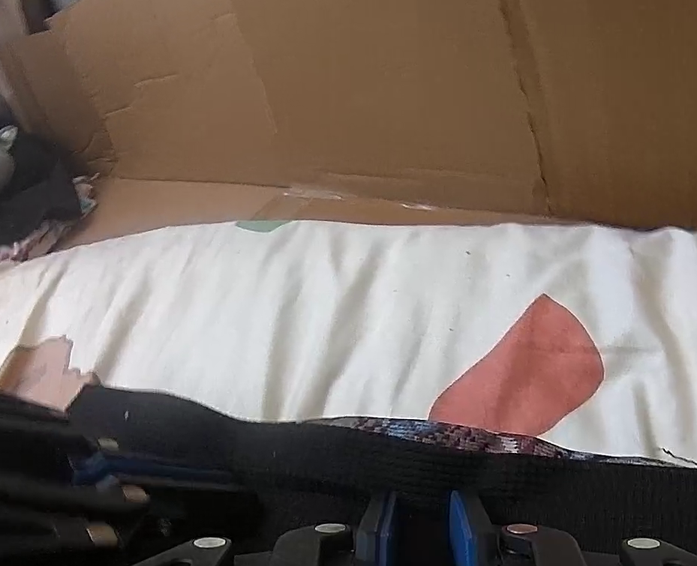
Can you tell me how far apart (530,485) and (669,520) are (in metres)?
0.038

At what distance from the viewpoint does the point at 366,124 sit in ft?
1.160

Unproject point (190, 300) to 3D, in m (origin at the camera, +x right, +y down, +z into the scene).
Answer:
(-0.091, 0.008, 0.315)

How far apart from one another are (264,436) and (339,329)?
11.1cm

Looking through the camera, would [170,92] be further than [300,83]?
Yes

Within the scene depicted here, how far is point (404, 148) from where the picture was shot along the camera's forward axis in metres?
0.346

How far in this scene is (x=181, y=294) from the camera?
12.75 inches

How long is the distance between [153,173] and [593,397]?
525 mm

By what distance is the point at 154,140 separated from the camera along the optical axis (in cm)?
53.9

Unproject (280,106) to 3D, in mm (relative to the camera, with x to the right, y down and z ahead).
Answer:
(-52, -129, 395)

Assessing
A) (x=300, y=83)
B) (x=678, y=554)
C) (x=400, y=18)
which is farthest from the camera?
(x=300, y=83)

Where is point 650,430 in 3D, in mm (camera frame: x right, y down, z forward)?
(102, 48, 165)

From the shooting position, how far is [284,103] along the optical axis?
39.0 cm

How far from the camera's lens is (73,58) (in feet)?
1.749

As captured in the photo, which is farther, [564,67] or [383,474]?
[564,67]

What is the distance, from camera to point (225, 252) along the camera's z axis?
1.124ft

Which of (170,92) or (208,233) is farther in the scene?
(170,92)

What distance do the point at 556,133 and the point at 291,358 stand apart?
175mm

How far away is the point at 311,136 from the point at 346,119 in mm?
41

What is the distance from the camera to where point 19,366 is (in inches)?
12.88

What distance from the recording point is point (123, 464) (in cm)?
14.4

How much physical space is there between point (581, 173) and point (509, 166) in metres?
0.044

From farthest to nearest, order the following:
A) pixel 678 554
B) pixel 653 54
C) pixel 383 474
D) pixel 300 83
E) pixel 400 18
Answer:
pixel 300 83
pixel 400 18
pixel 653 54
pixel 383 474
pixel 678 554
